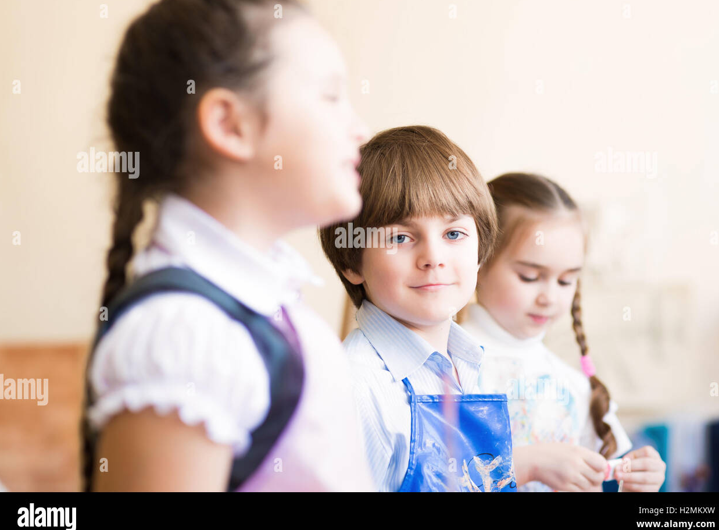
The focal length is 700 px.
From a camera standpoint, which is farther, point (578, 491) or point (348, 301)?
point (348, 301)

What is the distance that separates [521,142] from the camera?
1.76 m

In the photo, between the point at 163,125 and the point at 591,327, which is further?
the point at 591,327

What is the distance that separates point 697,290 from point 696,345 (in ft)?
0.62

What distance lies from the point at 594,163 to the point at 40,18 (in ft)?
5.00

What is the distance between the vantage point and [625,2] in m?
1.66

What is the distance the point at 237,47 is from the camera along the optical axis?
61 cm

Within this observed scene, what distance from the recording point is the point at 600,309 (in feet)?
7.79

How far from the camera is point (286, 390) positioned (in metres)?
0.58

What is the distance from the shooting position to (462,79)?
1454 millimetres

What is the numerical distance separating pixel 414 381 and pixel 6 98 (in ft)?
4.04

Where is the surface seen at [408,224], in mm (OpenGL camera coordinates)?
(62, 51, -883)

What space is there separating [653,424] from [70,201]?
1857mm

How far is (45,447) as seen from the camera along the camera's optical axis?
204cm

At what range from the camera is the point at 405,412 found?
0.88 meters

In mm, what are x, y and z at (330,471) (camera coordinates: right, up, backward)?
(-26, -184, -623)

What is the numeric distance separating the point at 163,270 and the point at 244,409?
130mm

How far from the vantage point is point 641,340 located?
2397mm

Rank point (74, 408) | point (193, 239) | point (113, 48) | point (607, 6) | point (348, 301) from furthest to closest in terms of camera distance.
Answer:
point (74, 408) → point (607, 6) → point (348, 301) → point (113, 48) → point (193, 239)

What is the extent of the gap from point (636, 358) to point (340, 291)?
127 cm

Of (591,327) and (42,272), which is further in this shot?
(591,327)

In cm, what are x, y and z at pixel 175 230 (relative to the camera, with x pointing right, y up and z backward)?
(-16, 3, -60)

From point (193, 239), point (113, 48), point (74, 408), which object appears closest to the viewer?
point (193, 239)
